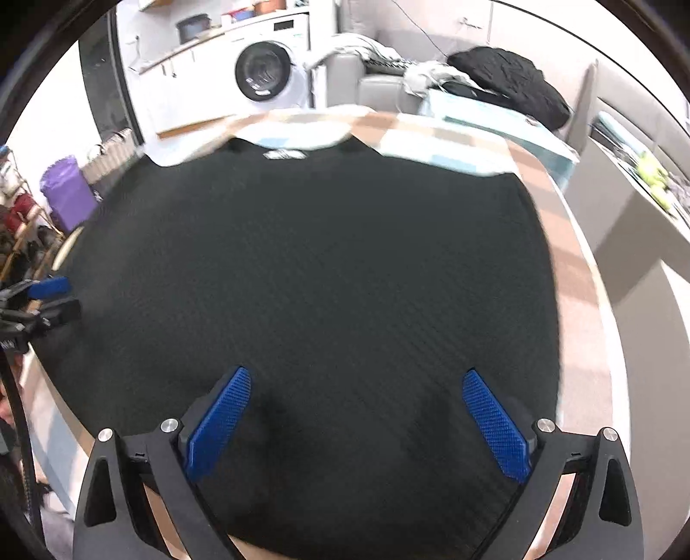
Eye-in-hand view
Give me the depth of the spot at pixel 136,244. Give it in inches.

Close to 7.4 in.

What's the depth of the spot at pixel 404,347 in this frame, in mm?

The spot at pixel 404,347 sits about 141 mm away.

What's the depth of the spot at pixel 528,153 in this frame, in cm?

I'd say 35.0 cm.

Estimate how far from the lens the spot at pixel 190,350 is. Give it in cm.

About 13.4 cm.

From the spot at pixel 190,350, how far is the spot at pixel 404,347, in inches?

Roughly 5.0 in in a straight line.

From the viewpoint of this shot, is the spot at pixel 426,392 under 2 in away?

No

